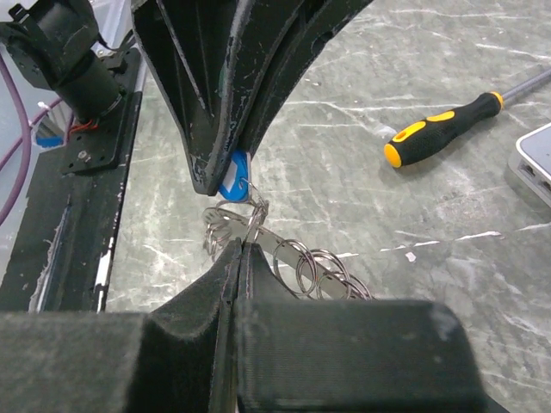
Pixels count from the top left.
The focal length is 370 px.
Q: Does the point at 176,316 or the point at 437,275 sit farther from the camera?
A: point at 437,275
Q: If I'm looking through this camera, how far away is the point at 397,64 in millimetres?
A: 374
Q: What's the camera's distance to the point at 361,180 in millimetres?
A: 319
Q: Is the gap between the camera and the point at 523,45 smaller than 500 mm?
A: yep
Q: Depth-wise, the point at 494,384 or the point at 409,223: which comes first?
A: point at 494,384
